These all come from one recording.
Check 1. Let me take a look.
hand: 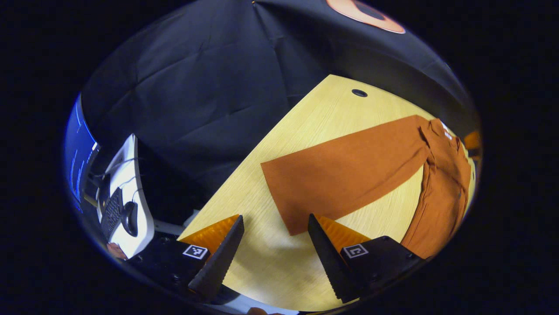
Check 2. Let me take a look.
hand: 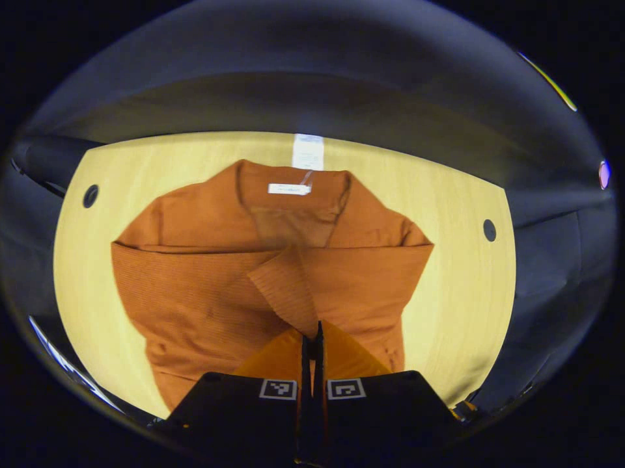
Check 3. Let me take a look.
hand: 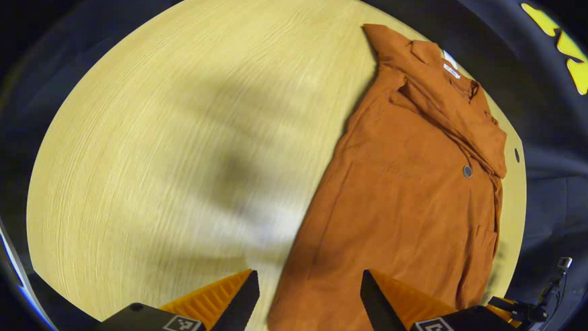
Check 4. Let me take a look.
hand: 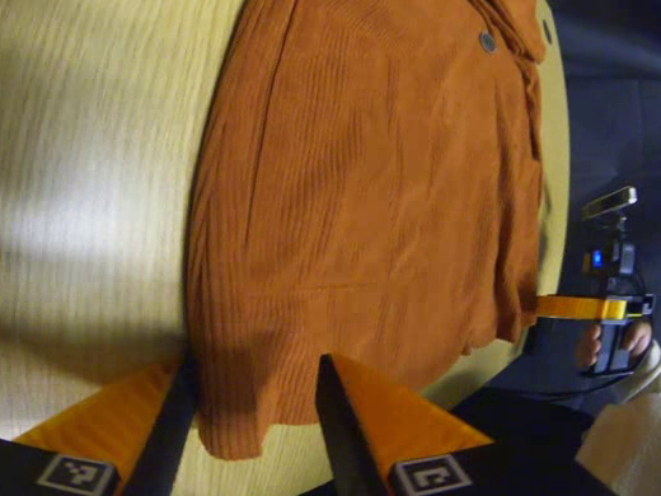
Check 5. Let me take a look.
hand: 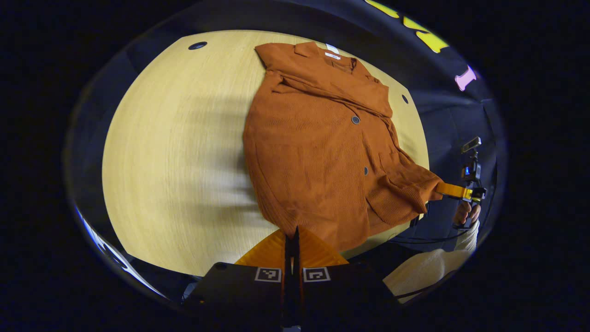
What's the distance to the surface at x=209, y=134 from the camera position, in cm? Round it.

21 centimetres

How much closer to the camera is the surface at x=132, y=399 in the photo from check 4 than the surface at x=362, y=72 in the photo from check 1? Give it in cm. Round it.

23 centimetres

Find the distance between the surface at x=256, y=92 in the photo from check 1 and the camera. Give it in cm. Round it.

50 centimetres

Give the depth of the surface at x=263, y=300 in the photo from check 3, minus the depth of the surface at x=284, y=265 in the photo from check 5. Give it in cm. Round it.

10 centimetres

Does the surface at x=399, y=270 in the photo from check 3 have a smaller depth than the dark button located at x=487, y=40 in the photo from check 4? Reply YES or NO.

YES

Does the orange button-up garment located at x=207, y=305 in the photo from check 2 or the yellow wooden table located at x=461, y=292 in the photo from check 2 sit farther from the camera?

the yellow wooden table

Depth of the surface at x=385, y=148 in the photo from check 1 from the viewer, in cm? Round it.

19 centimetres

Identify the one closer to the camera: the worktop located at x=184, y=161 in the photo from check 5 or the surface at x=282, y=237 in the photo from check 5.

the surface at x=282, y=237 in the photo from check 5

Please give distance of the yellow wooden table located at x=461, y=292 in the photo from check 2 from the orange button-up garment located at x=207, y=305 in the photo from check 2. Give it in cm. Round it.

41 centimetres

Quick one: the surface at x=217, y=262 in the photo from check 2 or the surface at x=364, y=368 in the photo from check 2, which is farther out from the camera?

the surface at x=217, y=262 in the photo from check 2

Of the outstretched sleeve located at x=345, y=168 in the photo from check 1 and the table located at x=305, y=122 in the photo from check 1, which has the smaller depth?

the outstretched sleeve

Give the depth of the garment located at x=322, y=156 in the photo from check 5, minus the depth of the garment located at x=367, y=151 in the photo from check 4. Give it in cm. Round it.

9 centimetres

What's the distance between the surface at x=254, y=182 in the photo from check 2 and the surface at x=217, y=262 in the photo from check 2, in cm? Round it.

13 centimetres

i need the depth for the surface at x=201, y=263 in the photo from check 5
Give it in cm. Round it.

18 centimetres

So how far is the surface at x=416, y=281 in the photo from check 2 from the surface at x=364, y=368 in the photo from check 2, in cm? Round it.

23 centimetres

